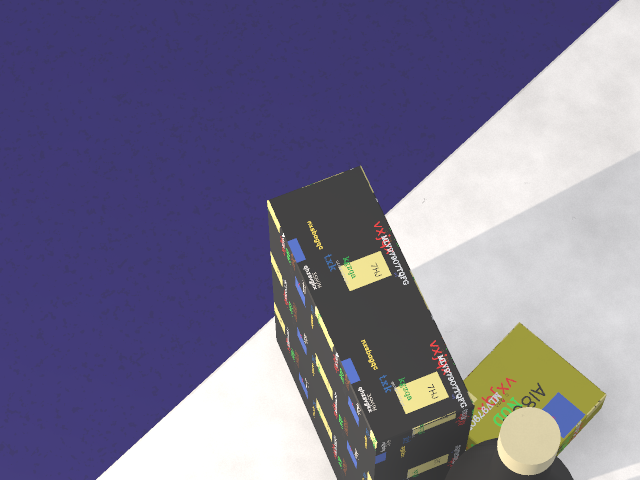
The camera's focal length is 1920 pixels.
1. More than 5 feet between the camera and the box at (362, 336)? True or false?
False
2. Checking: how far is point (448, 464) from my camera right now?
About 3.7 feet
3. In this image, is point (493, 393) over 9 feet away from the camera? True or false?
False
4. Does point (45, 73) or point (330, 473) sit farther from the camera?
Point (45, 73)
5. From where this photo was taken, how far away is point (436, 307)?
About 4.3 feet
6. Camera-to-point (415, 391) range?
About 3.4 feet
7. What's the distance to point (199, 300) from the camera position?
About 6.6 feet
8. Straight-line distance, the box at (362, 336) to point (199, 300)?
About 3.2 feet
